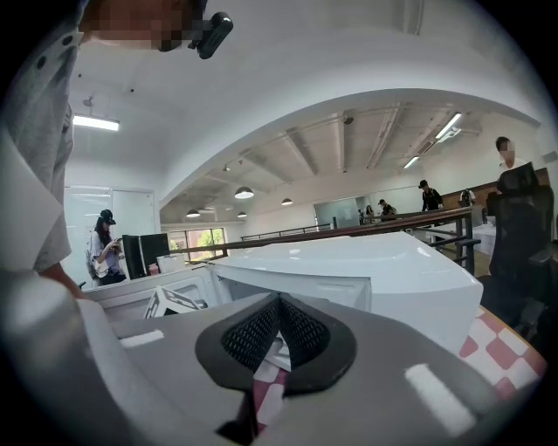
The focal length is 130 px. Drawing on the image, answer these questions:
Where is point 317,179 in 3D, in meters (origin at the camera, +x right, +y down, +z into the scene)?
(1.654, -1.892, 5.428)

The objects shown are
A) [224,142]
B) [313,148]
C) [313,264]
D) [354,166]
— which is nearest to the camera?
[313,264]

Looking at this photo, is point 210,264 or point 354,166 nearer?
point 210,264

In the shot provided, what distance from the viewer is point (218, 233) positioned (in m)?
5.786

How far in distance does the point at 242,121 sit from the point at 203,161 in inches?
30.93

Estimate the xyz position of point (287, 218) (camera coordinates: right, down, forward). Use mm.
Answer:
(380, -189, 5713)

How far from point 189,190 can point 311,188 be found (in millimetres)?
5228

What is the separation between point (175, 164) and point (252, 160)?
245.1 centimetres

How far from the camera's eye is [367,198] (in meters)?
4.823

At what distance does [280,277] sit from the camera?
0.174m

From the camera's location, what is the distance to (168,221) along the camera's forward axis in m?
4.444

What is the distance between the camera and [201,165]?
64.74 inches

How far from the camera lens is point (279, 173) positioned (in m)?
5.246

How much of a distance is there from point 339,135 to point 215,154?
3429 mm

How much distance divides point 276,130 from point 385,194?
5.442m

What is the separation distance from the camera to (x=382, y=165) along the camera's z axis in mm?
4500

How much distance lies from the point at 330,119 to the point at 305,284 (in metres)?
3.461

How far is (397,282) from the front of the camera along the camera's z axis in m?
0.085

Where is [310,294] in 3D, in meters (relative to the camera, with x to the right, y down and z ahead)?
(0.038, 0.087, 0.146)

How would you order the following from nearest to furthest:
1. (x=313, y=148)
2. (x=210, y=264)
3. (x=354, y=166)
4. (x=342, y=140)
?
(x=210, y=264)
(x=342, y=140)
(x=313, y=148)
(x=354, y=166)

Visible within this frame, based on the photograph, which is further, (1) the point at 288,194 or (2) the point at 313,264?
(1) the point at 288,194

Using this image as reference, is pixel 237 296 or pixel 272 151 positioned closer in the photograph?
pixel 237 296

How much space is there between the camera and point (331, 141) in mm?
3644
